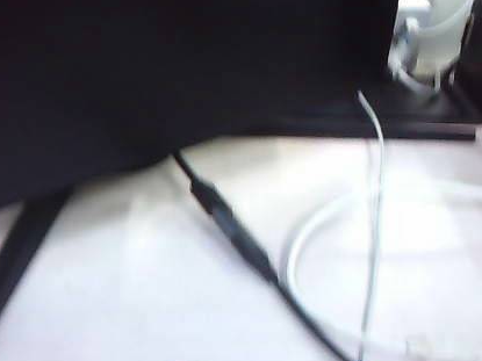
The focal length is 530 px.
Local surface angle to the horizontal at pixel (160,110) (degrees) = 83 deg
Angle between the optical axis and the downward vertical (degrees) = 56 deg
